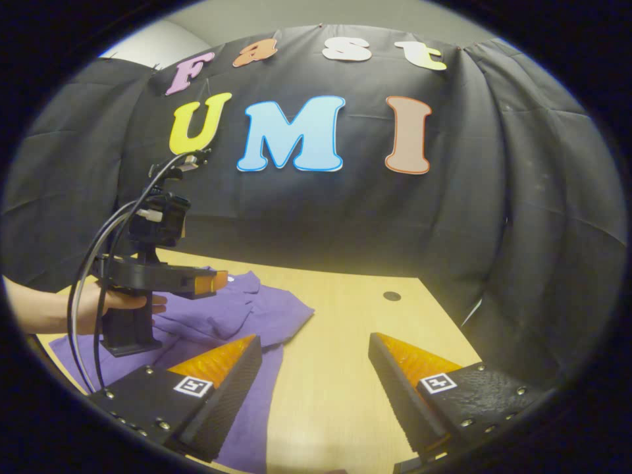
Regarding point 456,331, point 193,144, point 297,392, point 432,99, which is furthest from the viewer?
point 193,144

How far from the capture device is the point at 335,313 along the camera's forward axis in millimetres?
446

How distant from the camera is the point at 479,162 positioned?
1.693 ft

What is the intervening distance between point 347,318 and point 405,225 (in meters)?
0.391

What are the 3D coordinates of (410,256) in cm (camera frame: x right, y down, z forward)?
(31.8, 7.3, 65.4)

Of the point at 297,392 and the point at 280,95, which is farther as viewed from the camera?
the point at 280,95

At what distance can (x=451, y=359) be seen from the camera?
270mm

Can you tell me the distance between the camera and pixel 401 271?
66.9 centimetres

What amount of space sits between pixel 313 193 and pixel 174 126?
705mm

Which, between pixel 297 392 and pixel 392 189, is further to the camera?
pixel 392 189

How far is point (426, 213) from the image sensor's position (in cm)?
61.7

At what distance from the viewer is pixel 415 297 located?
1.677ft

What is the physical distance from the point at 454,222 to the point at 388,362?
0.661 m

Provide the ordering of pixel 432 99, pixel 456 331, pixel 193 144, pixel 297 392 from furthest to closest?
1. pixel 193 144
2. pixel 432 99
3. pixel 456 331
4. pixel 297 392

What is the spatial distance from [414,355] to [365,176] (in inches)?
23.24

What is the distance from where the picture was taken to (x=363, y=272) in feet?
2.237

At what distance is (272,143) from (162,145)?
533mm

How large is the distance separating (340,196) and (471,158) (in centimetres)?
49.5

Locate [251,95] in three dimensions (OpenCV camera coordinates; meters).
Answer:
(-0.232, -0.589, 0.573)

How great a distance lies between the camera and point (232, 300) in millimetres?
436

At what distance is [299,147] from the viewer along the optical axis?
1.945 ft

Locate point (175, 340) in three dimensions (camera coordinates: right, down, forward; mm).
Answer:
(-264, 216, 282)

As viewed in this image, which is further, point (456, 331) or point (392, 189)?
point (392, 189)
